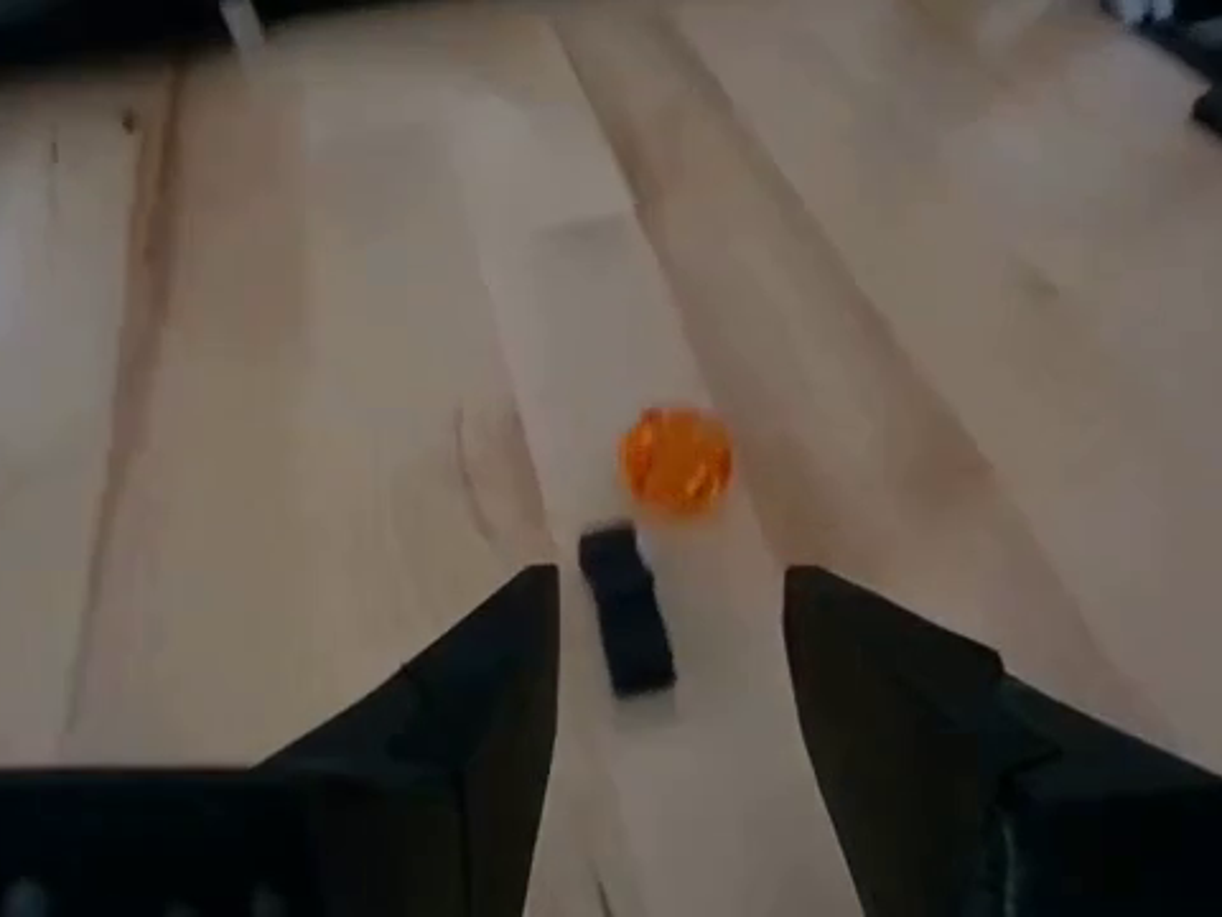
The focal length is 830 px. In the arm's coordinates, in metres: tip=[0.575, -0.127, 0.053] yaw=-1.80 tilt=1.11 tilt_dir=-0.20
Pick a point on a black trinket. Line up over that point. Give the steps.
Black trinket: at (625, 612)
Going straight down, the gripper lands at: (694, 753)
Error right in the picture ≈ -0.011 m
Error up in the picture ≈ 0.023 m
Picture right, in the arm's axes = (cos(yaw), sin(yaw)) = (cos(-1.80), sin(-1.80)) = (-0.227, -0.974)
Picture up, in the arm's axes = (-sin(yaw), cos(yaw)) = (0.974, -0.227)
Move = error right * picture right + error up * picture up = -0.011 * (-0.227, -0.974) + 0.023 * (0.974, -0.227) = (0.025, 0.005) m
New position = tip + move = (0.575, -0.127) + (0.025, 0.005) = (0.600, -0.122) m
Length of the move = sqrt(0.025^2 + 0.005^2) = 0.025 m
Lined up before moving (within 0.02 m)? 0.025 >= 0.02, so no
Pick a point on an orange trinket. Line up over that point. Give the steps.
Orange trinket: at (673, 459)
Going straight down, the gripper lands at: (694, 753)
Error right in the picture ≈ 0.000 m
Error up in the picture ≈ 0.058 m
Picture right, in the arm's axes = (cos(yaw), sin(yaw)) = (cos(-1.80), sin(-1.80)) = (-0.227, -0.974)
Picture up, in the arm's axes = (-sin(yaw), cos(yaw)) = (0.974, -0.227)
Move = error right * picture right + error up * picture up = 0.000 * (-0.227, -0.974) + 0.058 * (0.974, -0.227) = (0.056, -0.013) m
New position = tip + move = (0.575, -0.127) + (0.056, -0.013) = (0.631, -0.140) m
Length of the move = sqrt(0.056^2 + (-0.013)^2) = 0.057 m
Lined up before moving (within 0.02 m)? 0.057 >= 0.02, so no
